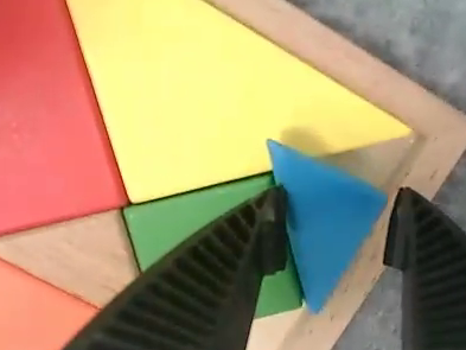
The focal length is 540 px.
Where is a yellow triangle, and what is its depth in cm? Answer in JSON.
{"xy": [195, 61], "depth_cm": 12.4}
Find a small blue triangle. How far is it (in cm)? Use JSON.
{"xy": [324, 208], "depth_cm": 12.3}
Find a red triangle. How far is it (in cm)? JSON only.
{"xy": [16, 107], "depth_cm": 12.4}
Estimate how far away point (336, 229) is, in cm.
12.4
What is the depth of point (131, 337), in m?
0.081
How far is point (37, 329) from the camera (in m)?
0.130
